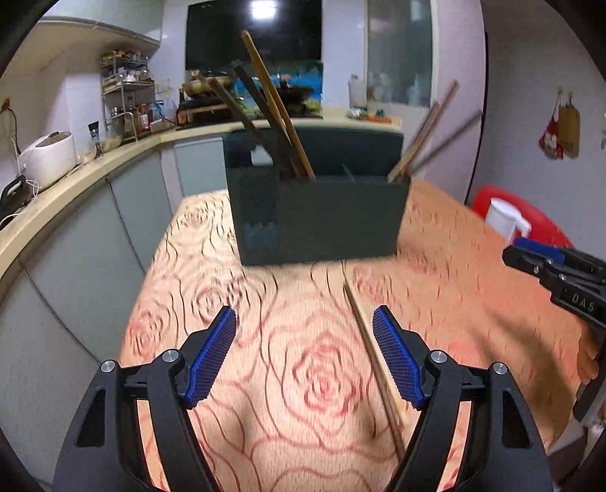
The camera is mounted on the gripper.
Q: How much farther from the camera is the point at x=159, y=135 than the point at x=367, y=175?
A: I'd say 64.4 cm.
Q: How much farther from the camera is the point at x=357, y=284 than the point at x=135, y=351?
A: I'd say 9.1 cm.
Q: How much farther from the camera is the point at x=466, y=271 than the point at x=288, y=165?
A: I'd say 6.3 cm.
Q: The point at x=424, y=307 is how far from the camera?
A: Depth: 23.8 cm.
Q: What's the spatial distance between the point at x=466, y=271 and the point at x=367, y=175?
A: Approximately 20.6 cm.
